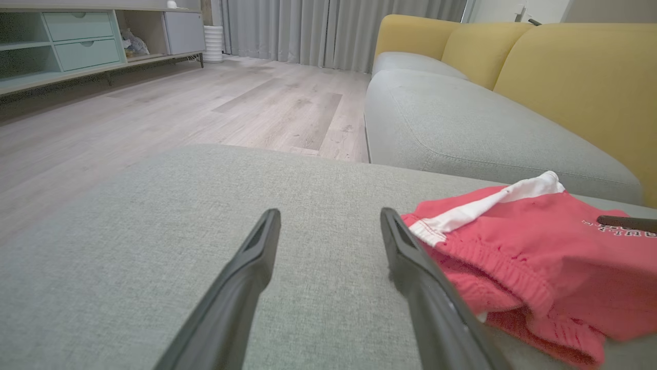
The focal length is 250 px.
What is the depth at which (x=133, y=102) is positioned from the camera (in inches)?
58.77

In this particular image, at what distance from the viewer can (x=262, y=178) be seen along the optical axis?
0.285 m

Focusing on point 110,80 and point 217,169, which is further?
point 110,80

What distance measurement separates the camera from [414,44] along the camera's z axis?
2.361 metres

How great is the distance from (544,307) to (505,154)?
1.607ft

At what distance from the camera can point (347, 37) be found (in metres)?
3.117

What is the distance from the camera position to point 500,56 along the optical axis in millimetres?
1329

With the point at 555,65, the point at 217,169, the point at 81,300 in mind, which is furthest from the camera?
the point at 555,65

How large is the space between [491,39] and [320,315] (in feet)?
6.259

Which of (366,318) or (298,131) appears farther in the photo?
(298,131)

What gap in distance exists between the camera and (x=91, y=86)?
168.1 centimetres

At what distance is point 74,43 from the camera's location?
4.279 ft

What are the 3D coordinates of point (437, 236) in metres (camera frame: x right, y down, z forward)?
(0.069, 0.025, 0.158)

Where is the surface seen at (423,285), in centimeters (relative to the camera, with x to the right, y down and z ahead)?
(2.7, 2.5, 7.0)

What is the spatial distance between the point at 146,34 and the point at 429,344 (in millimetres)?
2739

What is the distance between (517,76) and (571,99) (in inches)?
16.68

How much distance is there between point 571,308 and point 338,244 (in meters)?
0.149

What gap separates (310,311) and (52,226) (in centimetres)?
24.1

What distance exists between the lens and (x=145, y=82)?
186.9cm

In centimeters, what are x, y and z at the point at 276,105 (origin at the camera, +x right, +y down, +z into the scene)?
(-35.6, -62.6, 172.8)

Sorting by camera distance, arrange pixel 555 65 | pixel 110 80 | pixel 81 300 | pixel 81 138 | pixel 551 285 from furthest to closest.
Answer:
pixel 110 80
pixel 81 138
pixel 555 65
pixel 81 300
pixel 551 285

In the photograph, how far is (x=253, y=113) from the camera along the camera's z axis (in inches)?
60.50
